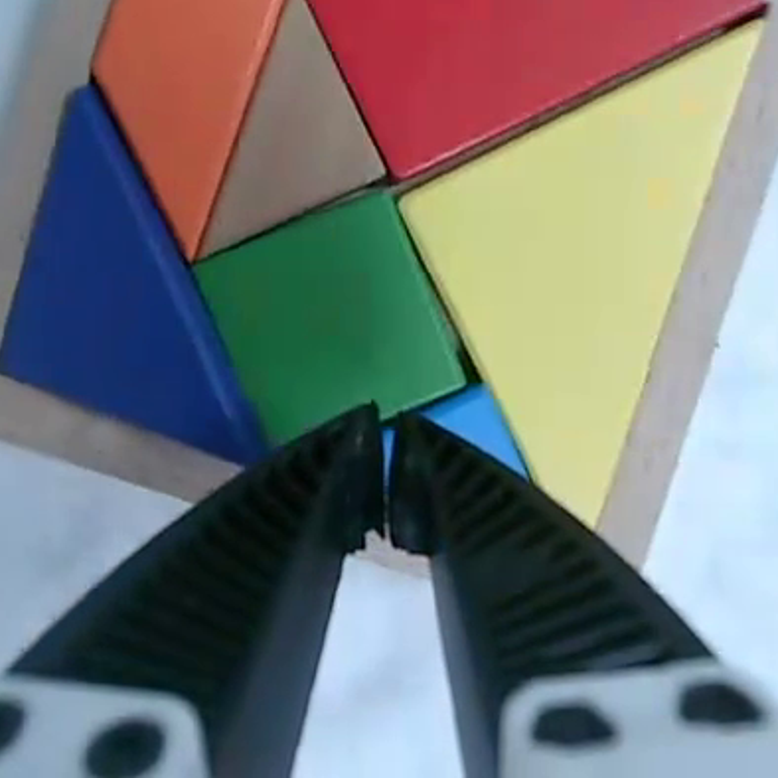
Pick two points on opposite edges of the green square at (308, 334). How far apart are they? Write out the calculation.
True span ≈ 3.4 cm
Endpoints: (233, 368), (430, 281)
Apparent span = √((430 − 233)² + (368 − 281)²) = 215 px
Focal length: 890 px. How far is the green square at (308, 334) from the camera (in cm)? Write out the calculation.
Depth = focal length × true span / apparent span = 890 × 3.4 / 215 = 14.1 cm
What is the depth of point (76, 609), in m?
0.088
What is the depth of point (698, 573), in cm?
15.7
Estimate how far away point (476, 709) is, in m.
0.081
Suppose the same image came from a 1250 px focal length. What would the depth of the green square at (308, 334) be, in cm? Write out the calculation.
Depth = focal length × true span / apparent span = 1250 × 3.4 / 215 = 19.8 cm
